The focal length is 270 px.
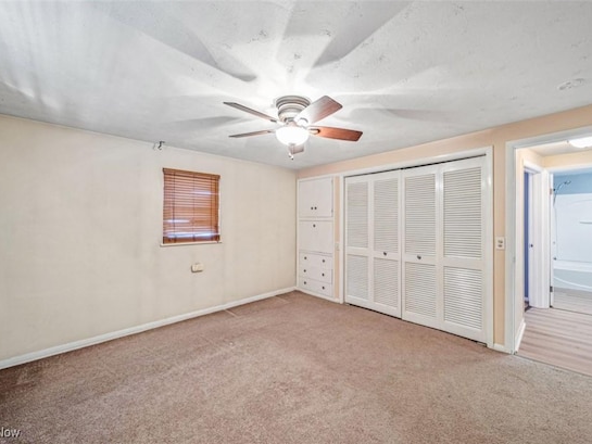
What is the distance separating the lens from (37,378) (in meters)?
2.48

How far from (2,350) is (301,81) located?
11.6 feet

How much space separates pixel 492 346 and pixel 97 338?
4.24m

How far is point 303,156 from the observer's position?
4159 mm

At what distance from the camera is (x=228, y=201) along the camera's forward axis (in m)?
4.28

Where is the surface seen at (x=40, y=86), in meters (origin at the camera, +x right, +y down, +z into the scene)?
(-1.83, -0.98, 2.08)

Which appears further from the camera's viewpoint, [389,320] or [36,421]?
[389,320]

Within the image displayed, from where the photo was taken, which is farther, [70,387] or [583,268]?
[583,268]

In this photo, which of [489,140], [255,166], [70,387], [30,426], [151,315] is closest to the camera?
[30,426]

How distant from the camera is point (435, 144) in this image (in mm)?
3262

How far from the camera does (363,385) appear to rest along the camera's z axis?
2.20 metres

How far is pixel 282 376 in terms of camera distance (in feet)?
7.85

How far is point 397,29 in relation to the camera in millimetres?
1363

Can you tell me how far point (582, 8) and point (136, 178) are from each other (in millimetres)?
3950

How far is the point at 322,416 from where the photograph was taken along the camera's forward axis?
1885 mm

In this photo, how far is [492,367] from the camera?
2421mm

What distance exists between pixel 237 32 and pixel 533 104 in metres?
2.42

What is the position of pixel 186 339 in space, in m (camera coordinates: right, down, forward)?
(-1.23, 1.33, 3.20)

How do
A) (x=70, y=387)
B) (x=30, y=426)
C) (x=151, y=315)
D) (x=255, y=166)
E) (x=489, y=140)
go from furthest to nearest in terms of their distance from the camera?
1. (x=255, y=166)
2. (x=151, y=315)
3. (x=489, y=140)
4. (x=70, y=387)
5. (x=30, y=426)

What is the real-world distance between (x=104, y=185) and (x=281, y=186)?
2622mm

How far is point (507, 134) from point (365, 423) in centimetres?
293

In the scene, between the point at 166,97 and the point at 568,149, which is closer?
the point at 166,97

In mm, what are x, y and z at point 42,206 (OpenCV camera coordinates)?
(-2490, -151, 2863)
